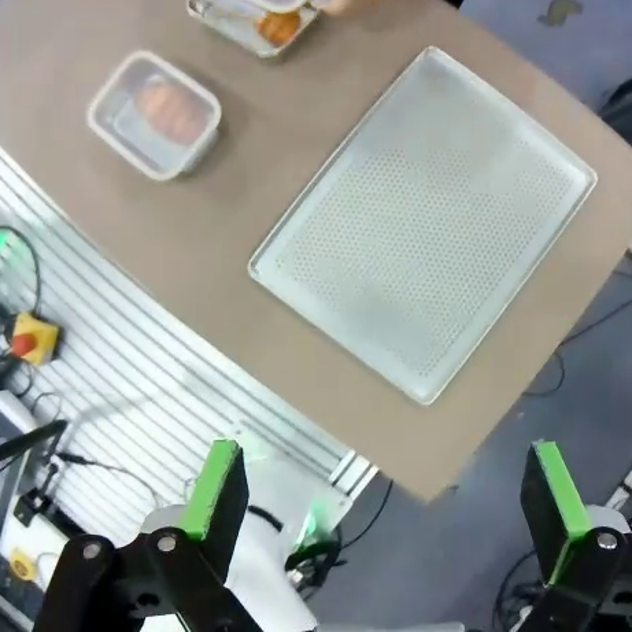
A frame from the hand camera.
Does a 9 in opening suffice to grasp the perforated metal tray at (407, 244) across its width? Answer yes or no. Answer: No
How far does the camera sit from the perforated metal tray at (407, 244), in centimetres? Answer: I'd say 65.1 cm.
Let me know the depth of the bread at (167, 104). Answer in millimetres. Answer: 587 mm from the camera.
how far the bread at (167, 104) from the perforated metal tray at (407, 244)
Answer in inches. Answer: Looks like 14.9 in.
